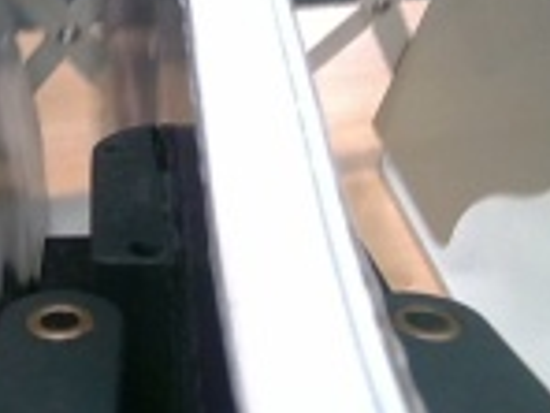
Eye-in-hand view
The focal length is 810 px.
Q: which one is more distant pixel (358, 143) or pixel (466, 72)
A: pixel (358, 143)
Q: is pixel (540, 258) closer than 0.6 m to the camera
Return a boolean.
A: true
Q: How far apart are pixel (466, 72) and pixel (540, 27) in real space, point to point?
A: 0.047 m
Q: Pixel (540, 27) or pixel (377, 31): which one is farther away from the camera?
A: pixel (377, 31)
Q: How much distance separates the camera from pixel (533, 318)?
A: 0.396 m
Q: What's the range from the camera to pixel (343, 106)?
A: 0.452 m
